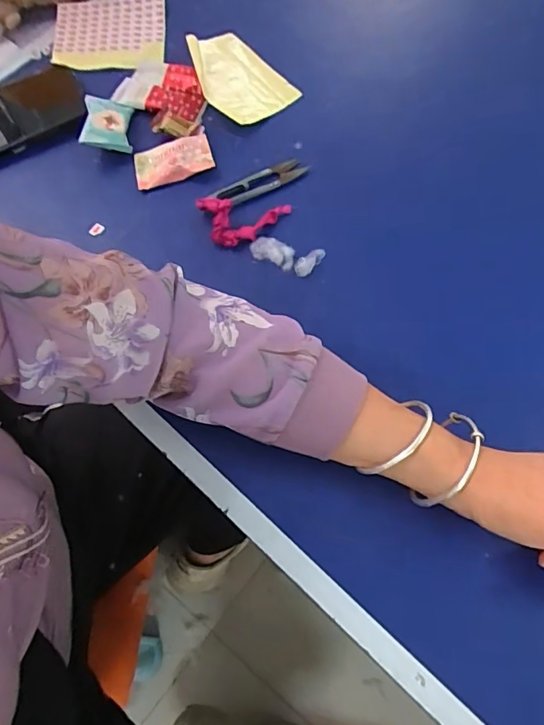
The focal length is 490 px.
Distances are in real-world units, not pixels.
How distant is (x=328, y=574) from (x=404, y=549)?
5.6 centimetres

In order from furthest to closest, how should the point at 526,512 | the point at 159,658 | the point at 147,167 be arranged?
1. the point at 159,658
2. the point at 147,167
3. the point at 526,512

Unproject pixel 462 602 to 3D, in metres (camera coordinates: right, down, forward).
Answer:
(0.131, 0.165, 0.339)

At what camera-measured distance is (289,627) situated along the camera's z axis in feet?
2.69

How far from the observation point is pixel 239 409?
0.34 meters

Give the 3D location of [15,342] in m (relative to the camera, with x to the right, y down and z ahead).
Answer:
(-0.138, -0.011, 0.265)

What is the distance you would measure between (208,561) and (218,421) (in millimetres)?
468

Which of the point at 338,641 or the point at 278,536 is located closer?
the point at 278,536

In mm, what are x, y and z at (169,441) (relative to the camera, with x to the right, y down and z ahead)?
(-80, 62, 386)

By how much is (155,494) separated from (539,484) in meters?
0.37

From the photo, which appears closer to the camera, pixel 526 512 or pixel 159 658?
pixel 526 512

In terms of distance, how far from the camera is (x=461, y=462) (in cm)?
31.8

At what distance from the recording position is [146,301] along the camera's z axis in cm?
32.6

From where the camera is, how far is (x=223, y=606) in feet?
2.74

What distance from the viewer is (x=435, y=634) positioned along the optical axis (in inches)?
13.15

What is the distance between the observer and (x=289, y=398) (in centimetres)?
32.7

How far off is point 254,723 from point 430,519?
609 mm

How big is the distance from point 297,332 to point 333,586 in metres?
0.18

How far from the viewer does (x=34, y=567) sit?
1.093 feet

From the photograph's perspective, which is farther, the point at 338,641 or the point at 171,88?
the point at 338,641

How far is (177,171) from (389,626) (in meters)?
0.41

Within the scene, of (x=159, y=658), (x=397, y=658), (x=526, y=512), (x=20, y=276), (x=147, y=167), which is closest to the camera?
(x=20, y=276)

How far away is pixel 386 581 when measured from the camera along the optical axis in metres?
0.34
